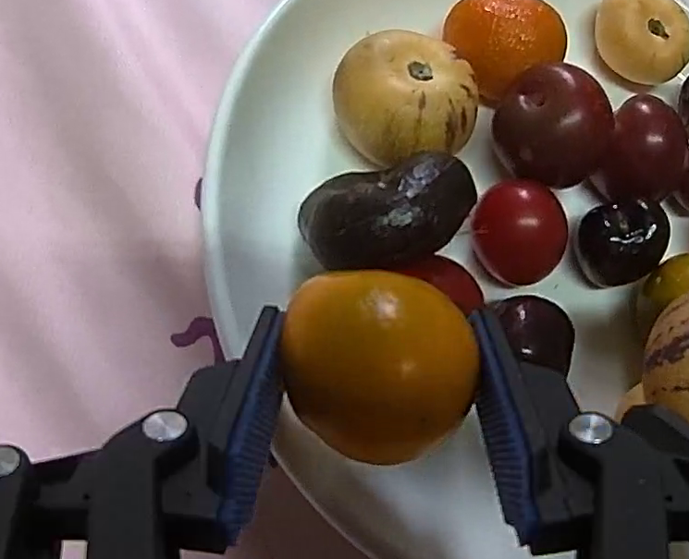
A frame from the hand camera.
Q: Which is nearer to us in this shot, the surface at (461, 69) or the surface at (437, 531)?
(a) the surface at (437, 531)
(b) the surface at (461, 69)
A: a
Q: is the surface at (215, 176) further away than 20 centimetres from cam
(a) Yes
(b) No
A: b
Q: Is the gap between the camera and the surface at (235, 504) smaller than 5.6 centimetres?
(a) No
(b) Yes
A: a
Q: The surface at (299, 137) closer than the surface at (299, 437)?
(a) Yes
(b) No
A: b
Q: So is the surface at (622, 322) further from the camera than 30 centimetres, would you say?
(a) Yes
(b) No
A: b
